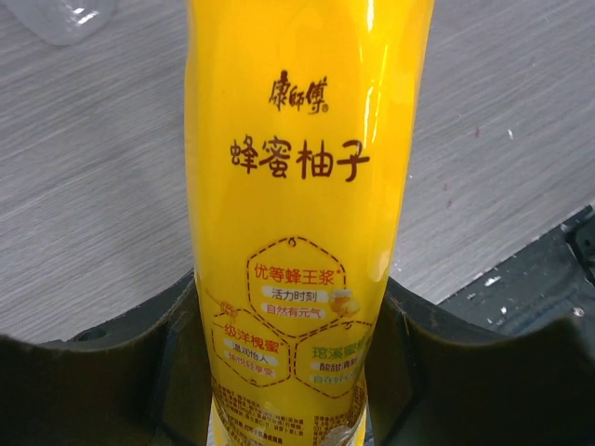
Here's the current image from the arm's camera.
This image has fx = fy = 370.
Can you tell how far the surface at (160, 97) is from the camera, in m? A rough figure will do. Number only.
0.28
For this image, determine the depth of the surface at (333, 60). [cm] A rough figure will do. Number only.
7
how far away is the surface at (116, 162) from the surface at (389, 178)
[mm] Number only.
249
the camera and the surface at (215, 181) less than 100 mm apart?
yes
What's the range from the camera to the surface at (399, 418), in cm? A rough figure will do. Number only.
8
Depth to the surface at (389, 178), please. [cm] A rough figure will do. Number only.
8
